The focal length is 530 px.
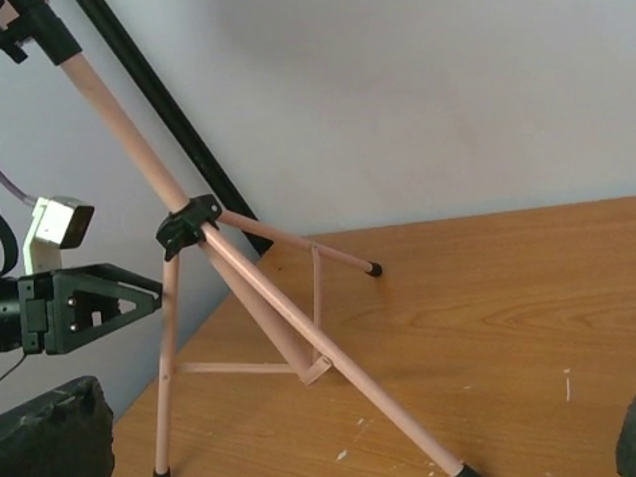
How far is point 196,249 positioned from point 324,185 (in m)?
0.287

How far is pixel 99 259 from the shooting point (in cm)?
87.7

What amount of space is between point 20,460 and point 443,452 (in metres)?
0.379

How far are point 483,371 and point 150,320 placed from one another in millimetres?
617

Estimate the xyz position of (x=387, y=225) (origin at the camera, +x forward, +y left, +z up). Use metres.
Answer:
(0.831, -0.111, 0.020)

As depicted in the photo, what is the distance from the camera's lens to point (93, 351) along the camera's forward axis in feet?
2.820

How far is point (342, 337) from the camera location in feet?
2.166

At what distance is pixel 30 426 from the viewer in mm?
76

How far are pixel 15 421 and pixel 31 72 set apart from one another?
0.895m

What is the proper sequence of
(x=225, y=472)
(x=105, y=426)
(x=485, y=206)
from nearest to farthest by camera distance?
(x=105, y=426), (x=225, y=472), (x=485, y=206)

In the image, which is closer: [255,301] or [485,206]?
[255,301]

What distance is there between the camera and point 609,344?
17.39 inches

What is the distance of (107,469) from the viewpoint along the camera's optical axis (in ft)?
0.312

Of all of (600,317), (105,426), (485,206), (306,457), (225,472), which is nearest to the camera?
(105,426)

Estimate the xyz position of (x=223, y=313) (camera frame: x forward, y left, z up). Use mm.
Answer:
(891, 155, -123)

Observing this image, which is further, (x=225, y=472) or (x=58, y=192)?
(x=58, y=192)

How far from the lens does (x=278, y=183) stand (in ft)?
3.076

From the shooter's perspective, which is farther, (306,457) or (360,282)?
(360,282)

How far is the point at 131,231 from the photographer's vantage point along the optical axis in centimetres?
91.8

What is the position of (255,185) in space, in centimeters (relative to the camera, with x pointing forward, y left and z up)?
(98.0, 11.3, 9.8)

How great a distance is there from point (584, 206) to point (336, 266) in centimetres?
36.5

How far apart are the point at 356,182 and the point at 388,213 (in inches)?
2.79

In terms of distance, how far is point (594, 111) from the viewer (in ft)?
1.801
